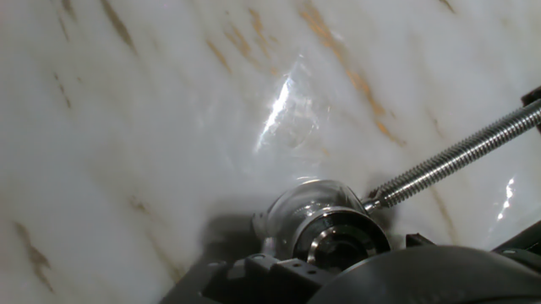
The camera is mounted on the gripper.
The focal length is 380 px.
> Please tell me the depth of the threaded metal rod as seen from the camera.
Approx. 266 mm
